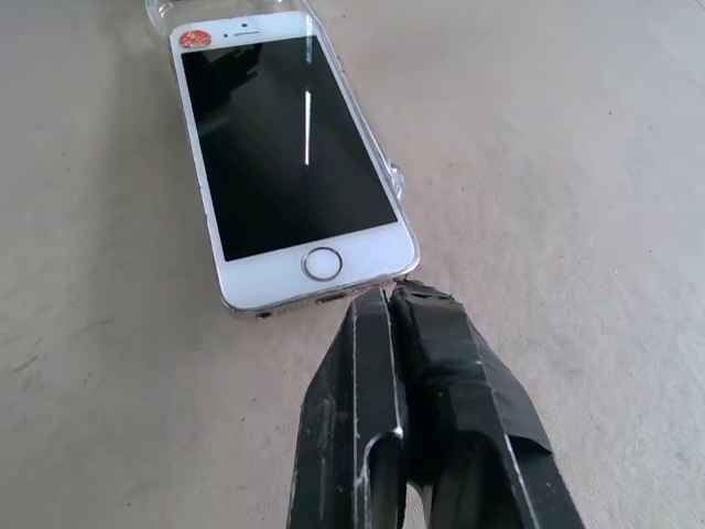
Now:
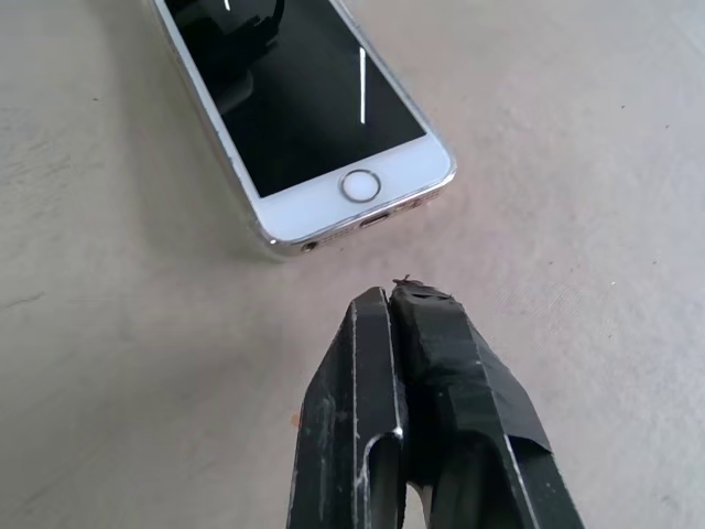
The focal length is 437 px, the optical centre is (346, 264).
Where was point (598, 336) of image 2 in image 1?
[608, 319]
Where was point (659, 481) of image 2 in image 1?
[671, 440]
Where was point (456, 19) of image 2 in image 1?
[456, 42]
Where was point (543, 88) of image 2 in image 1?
[540, 101]
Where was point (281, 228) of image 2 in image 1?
moved
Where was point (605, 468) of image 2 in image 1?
[624, 433]
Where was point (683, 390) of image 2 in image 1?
[685, 361]
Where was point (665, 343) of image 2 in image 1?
[666, 321]
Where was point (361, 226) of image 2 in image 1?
moved
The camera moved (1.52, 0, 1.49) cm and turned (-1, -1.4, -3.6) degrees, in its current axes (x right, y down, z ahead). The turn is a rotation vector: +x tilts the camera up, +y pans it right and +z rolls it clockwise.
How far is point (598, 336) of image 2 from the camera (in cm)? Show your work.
In image 1: (608, 319)
Lens distortion: small
With the camera's turn undone = (608, 319) rotated by (1, 1.4, 3.6) degrees = (618, 329)
Parallax in x = 618 - 598 = 20 px
Pixels from centre = 618 - 346 = 272 px
Depth = (focal length · move right - pixels from centre · move ahead) / parallax = (437 · 1.52 - 272 · 1.49) / 20 = (664.24 - 405.28) / 20 = 258.96 / 20 = 12.9 cm
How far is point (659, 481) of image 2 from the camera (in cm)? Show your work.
In image 1: (671, 440)
Lens distortion: small
With the camera's turn undone = (671, 440) rotated by (1, 1.4, 3.6) degrees = (674, 455)
Parallax in y = 455 - 481 = -26 px
Pixels from centre = 455 - 264 = 191 px
Depth = (focal length · move down - pixels from centre · move ahead) / parallax = (437 · 0 - 191 · 1.49) / (-26) = (0 - 284.59) / (-26) = -284.59 / (-26) = 10.9 cm
